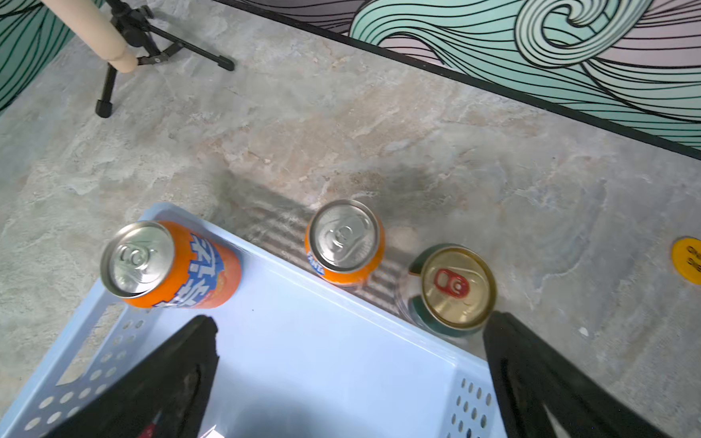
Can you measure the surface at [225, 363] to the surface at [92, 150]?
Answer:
34.1 cm
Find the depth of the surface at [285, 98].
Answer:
39.9 cm
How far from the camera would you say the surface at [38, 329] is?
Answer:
28.3 cm
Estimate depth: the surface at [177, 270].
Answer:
19.8 cm
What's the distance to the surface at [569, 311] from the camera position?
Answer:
29.5 cm
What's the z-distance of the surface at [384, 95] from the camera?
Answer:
39.8 cm
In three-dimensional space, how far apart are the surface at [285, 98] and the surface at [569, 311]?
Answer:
43.6 cm
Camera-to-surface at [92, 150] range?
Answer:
36.8 cm
